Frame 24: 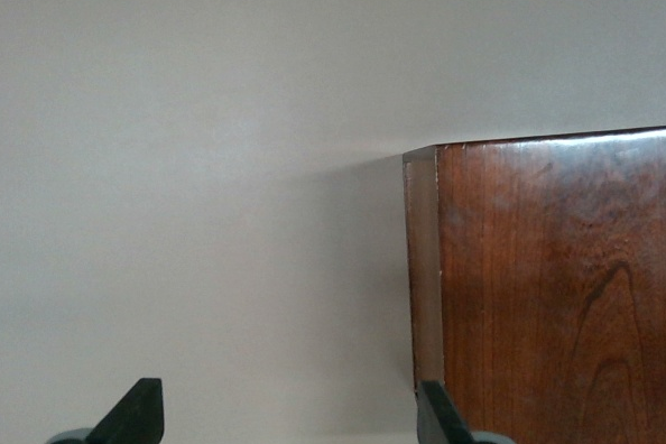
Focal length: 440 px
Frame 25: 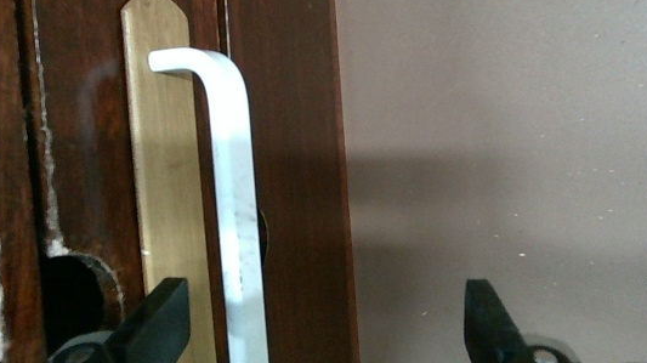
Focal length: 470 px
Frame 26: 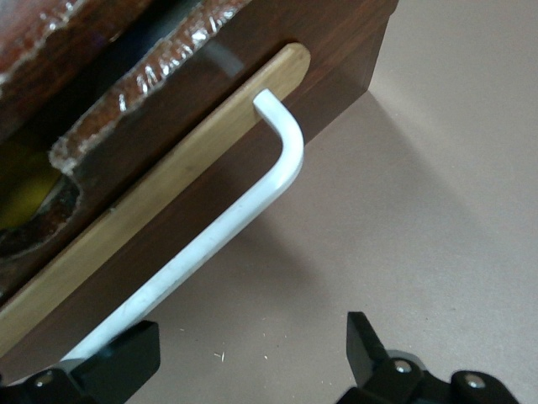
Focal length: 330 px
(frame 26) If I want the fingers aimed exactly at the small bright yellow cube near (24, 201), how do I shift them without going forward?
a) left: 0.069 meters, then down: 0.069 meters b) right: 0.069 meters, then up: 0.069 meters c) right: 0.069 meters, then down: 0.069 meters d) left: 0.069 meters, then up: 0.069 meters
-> d
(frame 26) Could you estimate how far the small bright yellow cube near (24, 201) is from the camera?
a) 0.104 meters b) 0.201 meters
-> a
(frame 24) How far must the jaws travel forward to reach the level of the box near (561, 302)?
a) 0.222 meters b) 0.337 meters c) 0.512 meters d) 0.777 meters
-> a
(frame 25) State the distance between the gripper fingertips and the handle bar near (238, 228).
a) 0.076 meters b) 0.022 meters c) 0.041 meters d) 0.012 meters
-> c
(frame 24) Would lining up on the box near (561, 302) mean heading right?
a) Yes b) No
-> a
